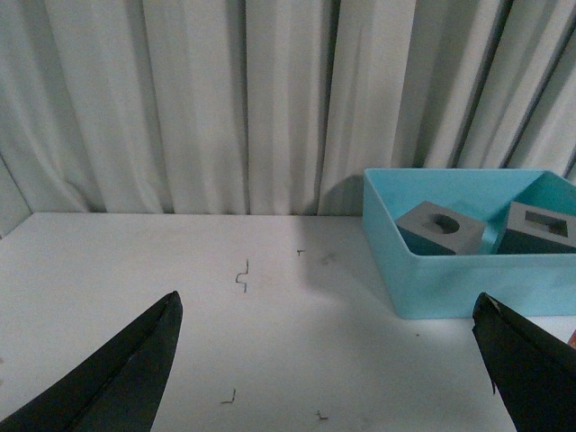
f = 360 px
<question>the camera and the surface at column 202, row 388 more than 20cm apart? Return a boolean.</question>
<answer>true</answer>
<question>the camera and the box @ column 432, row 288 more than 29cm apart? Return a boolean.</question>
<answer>true</answer>
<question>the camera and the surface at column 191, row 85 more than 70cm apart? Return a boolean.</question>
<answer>false</answer>
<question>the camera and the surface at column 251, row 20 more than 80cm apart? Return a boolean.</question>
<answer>false</answer>
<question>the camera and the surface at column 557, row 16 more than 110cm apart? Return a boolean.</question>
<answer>false</answer>
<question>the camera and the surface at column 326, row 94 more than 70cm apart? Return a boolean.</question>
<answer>false</answer>
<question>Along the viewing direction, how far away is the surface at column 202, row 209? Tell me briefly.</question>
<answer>I'd estimate 63cm.</answer>
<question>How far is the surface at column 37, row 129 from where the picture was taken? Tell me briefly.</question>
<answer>It's 55cm away.</answer>
